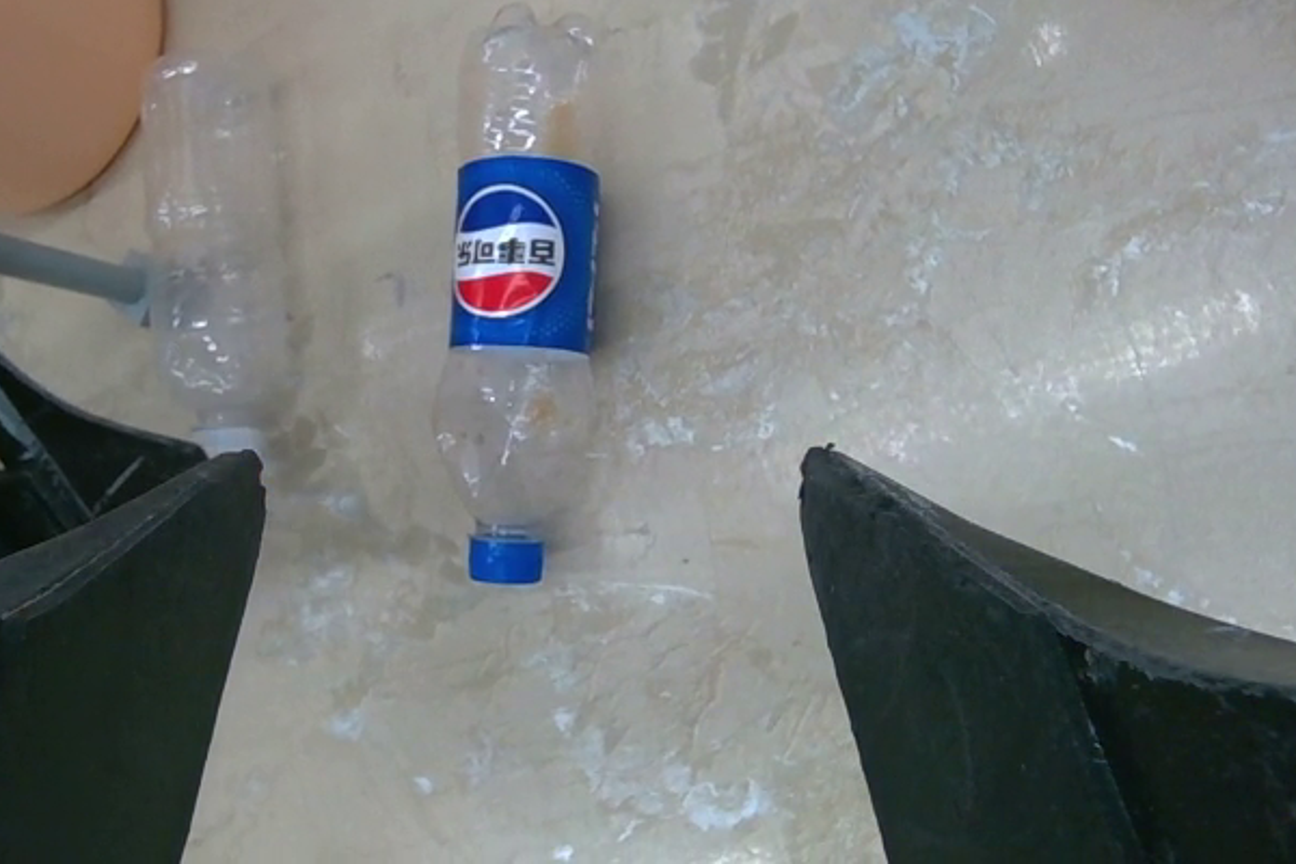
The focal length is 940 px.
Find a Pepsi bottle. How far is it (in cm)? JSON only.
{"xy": [513, 405], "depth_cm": 36.8}
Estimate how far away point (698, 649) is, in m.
0.377
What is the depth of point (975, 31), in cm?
36.2
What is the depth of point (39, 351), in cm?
56.1
